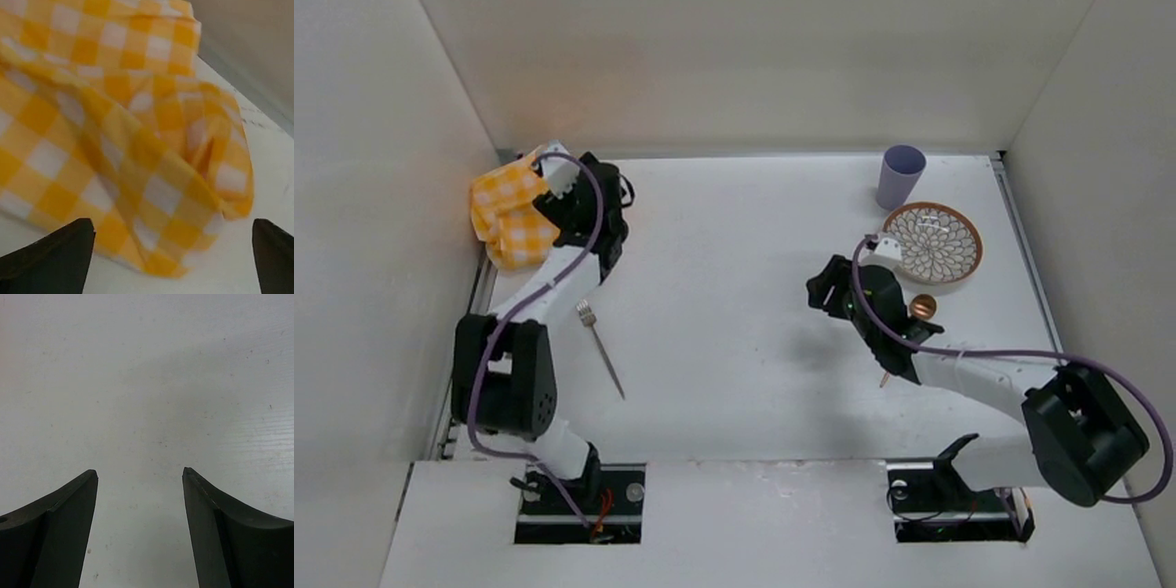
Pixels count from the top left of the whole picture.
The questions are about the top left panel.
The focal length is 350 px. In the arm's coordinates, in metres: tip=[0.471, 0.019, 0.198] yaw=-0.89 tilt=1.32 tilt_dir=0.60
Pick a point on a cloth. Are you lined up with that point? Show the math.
Cloth: at (83, 114)
Going straight down, the gripper lands at: (125, 285)
Error right in the picture ≈ -0.050 m
Error up in the picture ≈ 0.109 m
Picture right, in the arm's axes = (cos(yaw), sin(yaw)) = (cos(-0.89), sin(-0.89)) = (0.629, -0.777)
Picture up, in the arm's axes = (-sin(yaw), cos(yaw)) = (0.777, 0.629)
Move = error right · picture right + error up · picture up = -0.050 · (0.629, -0.777) + 0.109 · (0.777, 0.629) = (0.053, 0.107) m
Target = tip + move = (0.471, 0.019) + (0.053, 0.107) = (0.524, 0.126) m
Length of the move = √(0.053² + 0.107²) = 0.119 m
Lined up (within 0.02 m)? 0.119 ≥ 0.02, so no
